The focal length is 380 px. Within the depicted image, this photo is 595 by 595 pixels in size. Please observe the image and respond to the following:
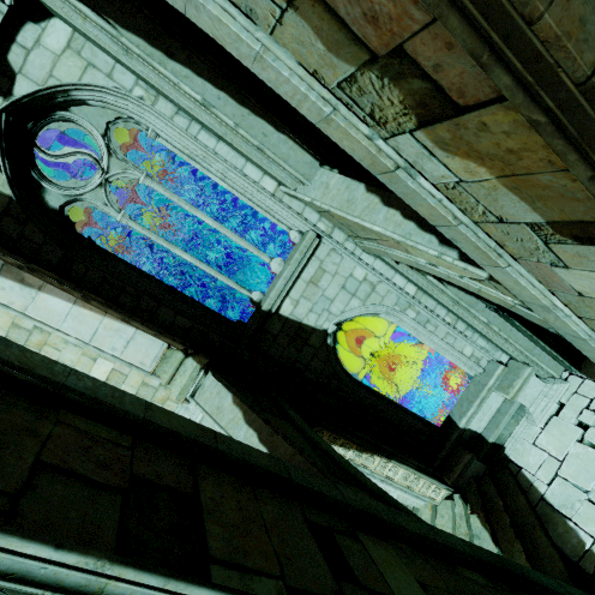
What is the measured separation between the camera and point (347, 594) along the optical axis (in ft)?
10.4

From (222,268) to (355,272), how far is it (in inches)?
330

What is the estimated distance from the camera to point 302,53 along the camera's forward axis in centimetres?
311

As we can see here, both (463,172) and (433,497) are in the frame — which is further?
(433,497)

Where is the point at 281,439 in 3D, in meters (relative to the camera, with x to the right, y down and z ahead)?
(-0.27, 2.27, 6.00)

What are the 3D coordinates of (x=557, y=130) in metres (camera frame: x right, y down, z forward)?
(1.48, -0.96, 2.42)

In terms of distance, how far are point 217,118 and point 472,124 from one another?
186 inches

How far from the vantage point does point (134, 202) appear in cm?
1326

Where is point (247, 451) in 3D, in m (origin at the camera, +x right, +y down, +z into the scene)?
(-0.57, 1.74, 4.22)

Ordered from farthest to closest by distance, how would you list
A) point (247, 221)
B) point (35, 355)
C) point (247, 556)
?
1. point (247, 221)
2. point (35, 355)
3. point (247, 556)

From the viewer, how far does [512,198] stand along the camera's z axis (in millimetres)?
3395

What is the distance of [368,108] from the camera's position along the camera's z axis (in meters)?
3.32

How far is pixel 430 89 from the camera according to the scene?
2.72 metres

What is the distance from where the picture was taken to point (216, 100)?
6.28 m

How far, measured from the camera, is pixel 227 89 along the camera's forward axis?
631 cm

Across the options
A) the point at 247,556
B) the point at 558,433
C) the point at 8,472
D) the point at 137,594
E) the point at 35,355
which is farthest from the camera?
the point at 558,433

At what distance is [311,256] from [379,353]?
33.3 feet

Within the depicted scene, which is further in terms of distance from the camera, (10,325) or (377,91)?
(10,325)

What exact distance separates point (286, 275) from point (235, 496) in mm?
4779

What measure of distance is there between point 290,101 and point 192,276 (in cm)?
493

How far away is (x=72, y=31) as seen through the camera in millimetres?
5778

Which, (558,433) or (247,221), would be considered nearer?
(558,433)

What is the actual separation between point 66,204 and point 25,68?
6.64ft
